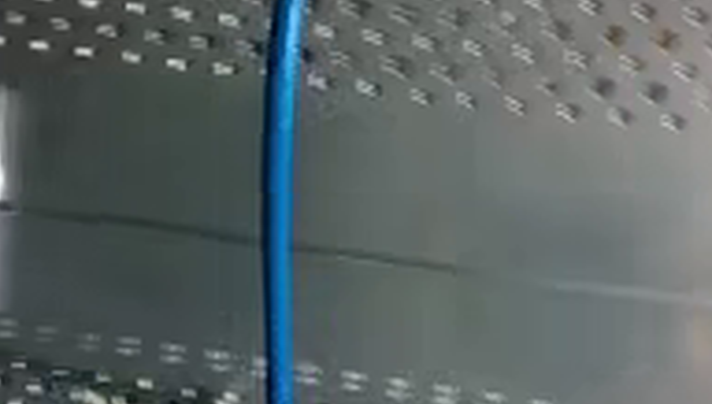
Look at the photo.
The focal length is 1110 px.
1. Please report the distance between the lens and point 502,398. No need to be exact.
469 mm
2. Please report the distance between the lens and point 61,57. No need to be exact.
474 mm
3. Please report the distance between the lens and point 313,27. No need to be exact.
460 mm
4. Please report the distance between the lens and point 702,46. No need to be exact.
443 mm
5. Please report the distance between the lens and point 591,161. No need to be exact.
453 mm
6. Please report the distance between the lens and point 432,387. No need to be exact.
472 mm
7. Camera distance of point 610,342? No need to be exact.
461 mm
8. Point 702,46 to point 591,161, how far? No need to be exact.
58 mm
